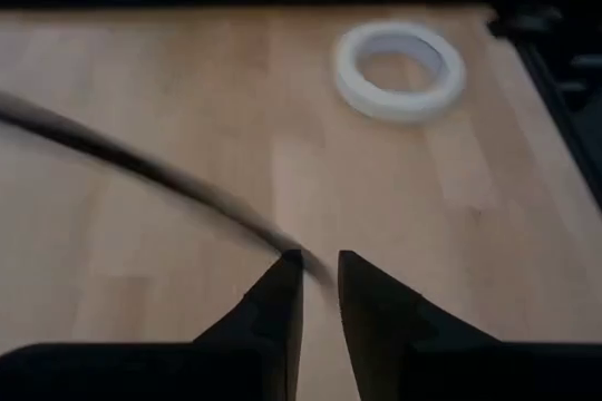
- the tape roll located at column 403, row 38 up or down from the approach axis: up
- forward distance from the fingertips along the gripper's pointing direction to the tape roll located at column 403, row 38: 27.6 centimeters
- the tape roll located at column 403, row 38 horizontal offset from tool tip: 10.0 centimeters right
